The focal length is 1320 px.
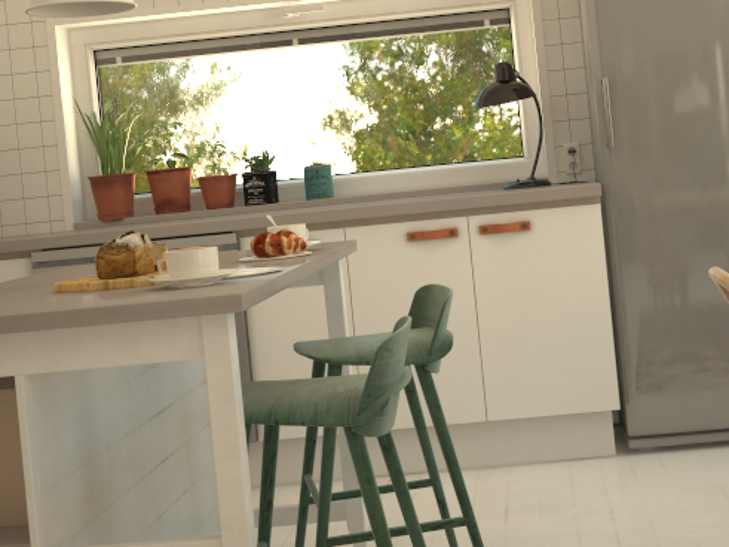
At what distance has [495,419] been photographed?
176 inches

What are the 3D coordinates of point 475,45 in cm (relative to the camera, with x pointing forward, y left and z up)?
(510, -43, 89)

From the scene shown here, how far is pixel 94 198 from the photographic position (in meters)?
5.16

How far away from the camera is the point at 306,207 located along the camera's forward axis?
5048 millimetres

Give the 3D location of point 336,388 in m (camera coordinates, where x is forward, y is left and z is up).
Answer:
(2.44, 0.05, -0.21)

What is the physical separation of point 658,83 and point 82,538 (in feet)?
8.65

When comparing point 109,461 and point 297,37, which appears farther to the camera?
point 297,37

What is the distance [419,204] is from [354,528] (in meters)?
1.29

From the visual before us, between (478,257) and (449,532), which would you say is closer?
(449,532)

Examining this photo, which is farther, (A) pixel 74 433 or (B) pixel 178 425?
(B) pixel 178 425

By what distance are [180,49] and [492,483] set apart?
2.15 meters

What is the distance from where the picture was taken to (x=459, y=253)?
4437mm

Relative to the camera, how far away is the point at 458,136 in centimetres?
513

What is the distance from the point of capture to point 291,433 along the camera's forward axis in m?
4.56

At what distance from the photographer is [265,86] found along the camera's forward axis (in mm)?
5210

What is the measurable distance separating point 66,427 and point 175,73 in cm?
302

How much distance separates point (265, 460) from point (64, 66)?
9.59ft

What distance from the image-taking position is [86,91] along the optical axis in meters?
5.26

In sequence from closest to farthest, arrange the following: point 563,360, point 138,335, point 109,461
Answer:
point 138,335
point 109,461
point 563,360

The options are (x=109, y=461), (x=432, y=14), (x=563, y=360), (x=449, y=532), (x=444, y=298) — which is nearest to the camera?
(x=109, y=461)

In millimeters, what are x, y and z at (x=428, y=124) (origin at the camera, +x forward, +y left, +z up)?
(5145, -250, 586)

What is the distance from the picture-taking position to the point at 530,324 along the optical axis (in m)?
4.43

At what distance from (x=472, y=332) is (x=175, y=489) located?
161 cm
